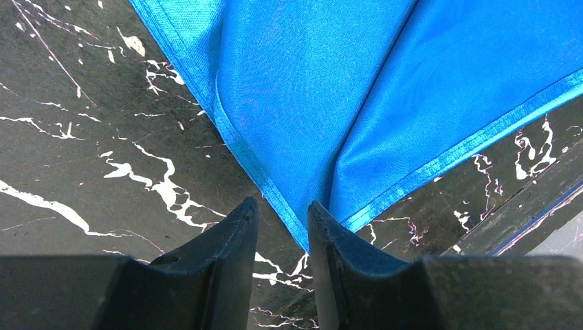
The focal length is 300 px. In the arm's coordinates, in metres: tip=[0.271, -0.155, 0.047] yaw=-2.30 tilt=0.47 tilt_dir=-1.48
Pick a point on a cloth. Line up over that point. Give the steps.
Cloth: at (355, 93)
Going straight down, the gripper lands at: (266, 174)
Offset right in the picture ≈ 0.053 m
Offset up in the picture ≈ 0.042 m
Picture right, in the arm's axes = (cos(yaw), sin(yaw)) = (cos(-2.30), sin(-2.30)) = (-0.666, -0.746)
Picture up, in the arm's axes = (-sin(yaw), cos(yaw)) = (0.746, -0.666)
Move = offset right × picture right + offset up × picture up = 0.053 × (-0.666, -0.746) + 0.042 × (0.746, -0.666) = (-0.004, -0.068) m
Target = tip + move = (0.271, -0.155) + (-0.004, -0.068) = (0.267, -0.223) m
Distance to move = √((-0.004)² + (-0.068)²) = 0.068 m
Lined up to begin with (within 0.02 m)? 0.068 ≥ 0.02, so no
